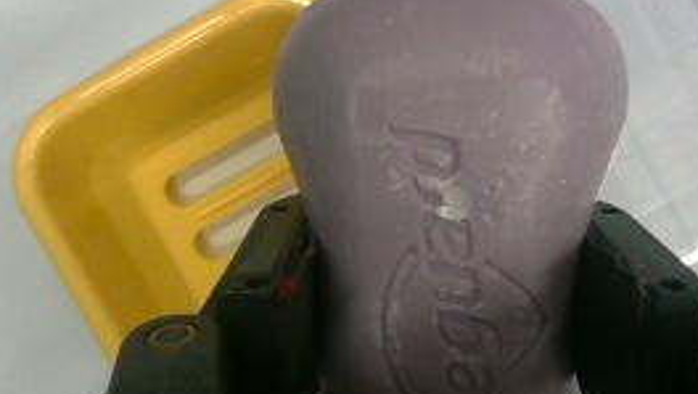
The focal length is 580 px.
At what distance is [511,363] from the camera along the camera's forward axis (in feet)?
0.234

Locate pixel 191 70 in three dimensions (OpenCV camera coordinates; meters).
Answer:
(-0.039, -0.031, 0.147)

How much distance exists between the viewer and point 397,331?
7.2cm

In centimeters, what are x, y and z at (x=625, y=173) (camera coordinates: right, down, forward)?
(8.4, -0.7, 17.0)

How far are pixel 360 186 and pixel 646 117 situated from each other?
13.5cm

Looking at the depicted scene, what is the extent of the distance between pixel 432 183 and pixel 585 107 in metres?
0.021

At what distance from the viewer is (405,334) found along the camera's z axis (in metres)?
0.072

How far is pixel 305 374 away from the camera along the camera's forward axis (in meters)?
0.076

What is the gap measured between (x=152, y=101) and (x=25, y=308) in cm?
8.5

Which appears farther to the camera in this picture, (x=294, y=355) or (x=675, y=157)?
(x=675, y=157)

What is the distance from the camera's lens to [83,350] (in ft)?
0.602

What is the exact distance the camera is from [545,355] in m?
0.073

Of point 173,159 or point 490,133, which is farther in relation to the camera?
point 173,159

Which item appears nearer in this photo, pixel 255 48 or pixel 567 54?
pixel 567 54

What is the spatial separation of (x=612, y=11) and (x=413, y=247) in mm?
137

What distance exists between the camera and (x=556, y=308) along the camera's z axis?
0.074 meters

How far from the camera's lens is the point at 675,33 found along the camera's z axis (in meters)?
0.168

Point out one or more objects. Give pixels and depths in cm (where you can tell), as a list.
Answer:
- clear plastic lid [683, 104]
- yellow soap dish [136, 189]: 16.5 cm
